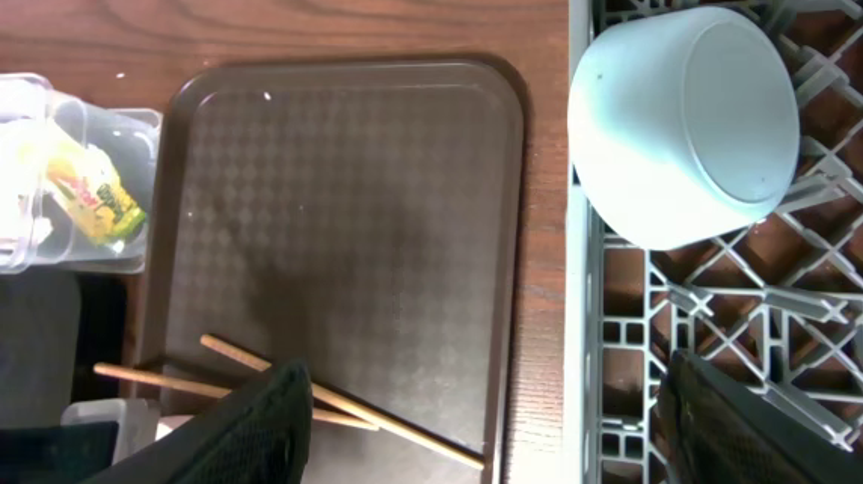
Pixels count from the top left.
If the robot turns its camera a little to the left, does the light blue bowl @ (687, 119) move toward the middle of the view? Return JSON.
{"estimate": "no"}
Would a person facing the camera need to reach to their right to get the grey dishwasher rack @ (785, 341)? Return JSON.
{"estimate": "no"}
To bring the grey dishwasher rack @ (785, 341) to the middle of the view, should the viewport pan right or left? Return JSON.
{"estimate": "right"}
